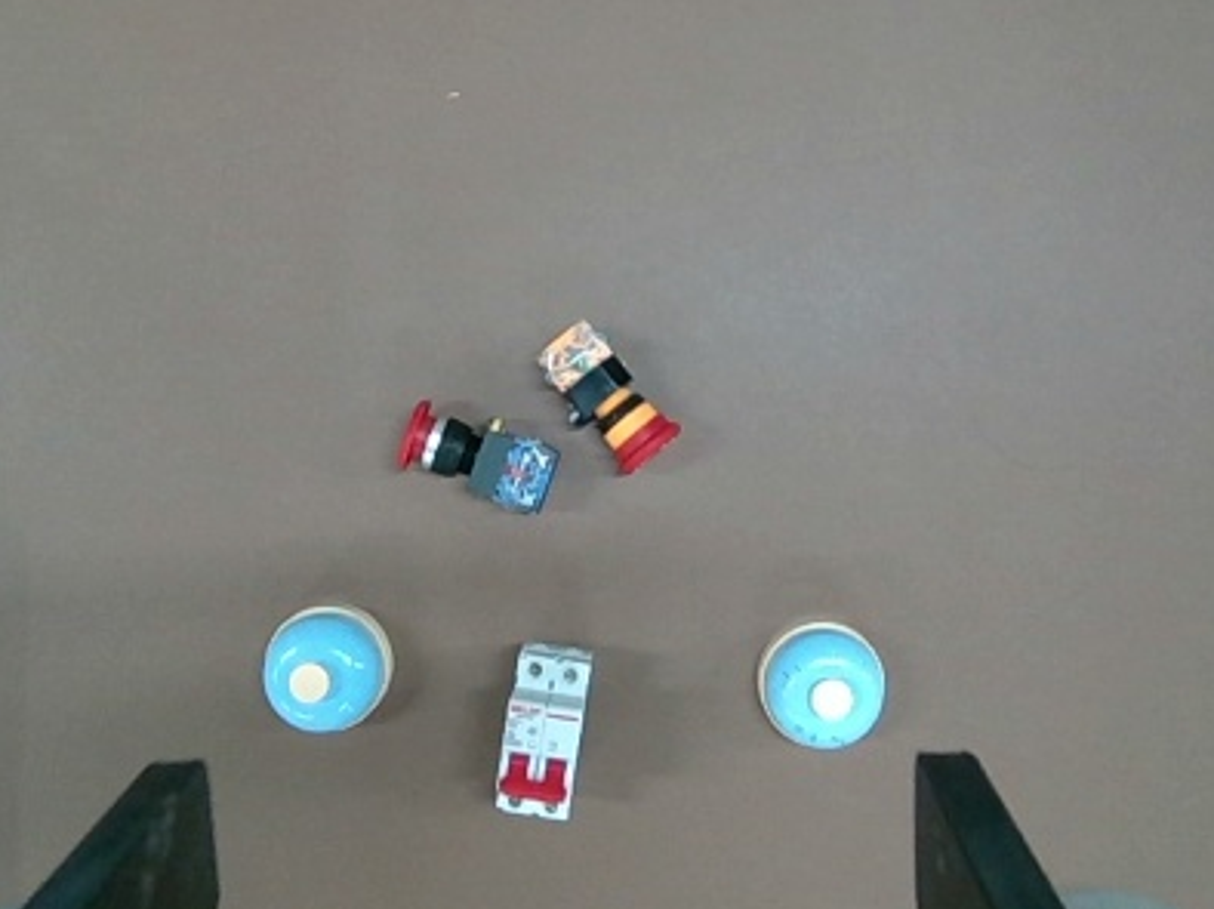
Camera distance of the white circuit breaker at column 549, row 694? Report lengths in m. The depth of the white circuit breaker at column 549, row 694 is 0.572 m.
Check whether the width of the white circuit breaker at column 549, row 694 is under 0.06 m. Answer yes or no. yes
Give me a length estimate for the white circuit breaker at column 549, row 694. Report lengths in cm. At full length, the white circuit breaker at column 549, row 694 measures close to 7.7 cm.
